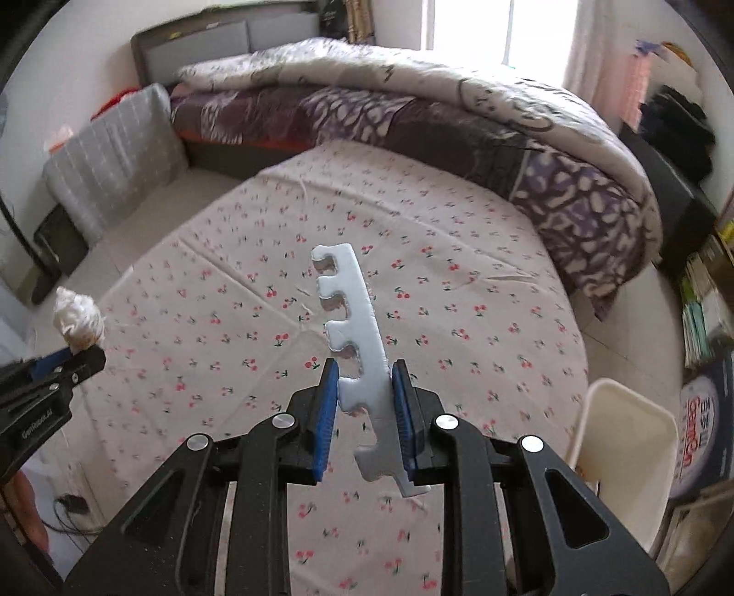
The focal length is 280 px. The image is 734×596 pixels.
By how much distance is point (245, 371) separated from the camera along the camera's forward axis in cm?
26.2

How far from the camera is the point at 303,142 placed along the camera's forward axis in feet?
2.004

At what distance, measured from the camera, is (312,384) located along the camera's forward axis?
0.837 feet

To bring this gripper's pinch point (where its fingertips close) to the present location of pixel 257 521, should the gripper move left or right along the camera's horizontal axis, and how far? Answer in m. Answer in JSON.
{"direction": "left", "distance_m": 0.022}

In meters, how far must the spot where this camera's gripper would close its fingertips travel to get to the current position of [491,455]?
0.073

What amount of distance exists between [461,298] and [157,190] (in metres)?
1.434

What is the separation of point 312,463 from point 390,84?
70.6cm

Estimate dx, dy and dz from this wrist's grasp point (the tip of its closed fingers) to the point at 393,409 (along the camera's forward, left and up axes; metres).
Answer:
(-0.019, -0.010, -0.008)

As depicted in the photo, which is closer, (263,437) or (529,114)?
(263,437)

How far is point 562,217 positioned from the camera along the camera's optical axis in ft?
1.292

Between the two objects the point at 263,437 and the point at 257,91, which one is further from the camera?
the point at 257,91

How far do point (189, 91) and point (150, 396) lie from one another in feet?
4.738

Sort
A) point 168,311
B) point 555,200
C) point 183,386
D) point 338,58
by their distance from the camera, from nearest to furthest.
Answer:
point 183,386 → point 168,311 → point 555,200 → point 338,58

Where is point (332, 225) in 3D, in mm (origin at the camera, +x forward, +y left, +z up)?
(377, 48, 102)

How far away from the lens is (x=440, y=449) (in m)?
0.070

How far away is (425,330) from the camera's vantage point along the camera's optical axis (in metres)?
0.286

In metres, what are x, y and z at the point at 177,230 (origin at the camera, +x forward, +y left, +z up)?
(0.394, 0.323, 0.118)

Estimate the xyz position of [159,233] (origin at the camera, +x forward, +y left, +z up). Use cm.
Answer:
(83.9, 78.6, 25.4)

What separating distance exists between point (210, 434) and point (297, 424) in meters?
0.219

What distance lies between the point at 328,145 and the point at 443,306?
444mm

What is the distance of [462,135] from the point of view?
43.2 cm

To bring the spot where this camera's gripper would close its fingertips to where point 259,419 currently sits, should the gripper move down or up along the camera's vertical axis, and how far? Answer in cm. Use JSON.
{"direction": "down", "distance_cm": 7.4}

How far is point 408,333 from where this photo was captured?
28.5 cm

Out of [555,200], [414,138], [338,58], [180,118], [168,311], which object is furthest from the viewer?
[180,118]

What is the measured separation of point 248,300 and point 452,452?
0.298 meters

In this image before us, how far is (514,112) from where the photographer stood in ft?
1.330

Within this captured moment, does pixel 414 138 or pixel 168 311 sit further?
pixel 414 138
